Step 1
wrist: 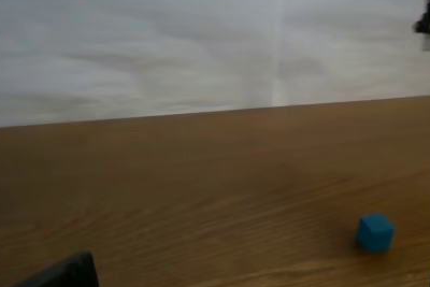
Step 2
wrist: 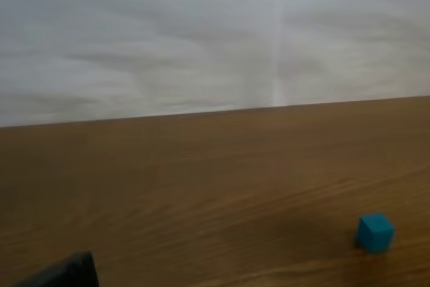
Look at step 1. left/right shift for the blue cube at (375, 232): Right: 103mm
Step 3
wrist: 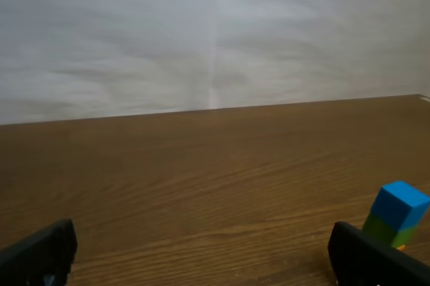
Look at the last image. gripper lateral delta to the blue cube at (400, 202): Right: 160mm
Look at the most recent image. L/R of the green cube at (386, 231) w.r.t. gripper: Right
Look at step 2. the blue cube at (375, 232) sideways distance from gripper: Right: 103mm
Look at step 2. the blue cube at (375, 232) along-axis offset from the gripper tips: 211mm
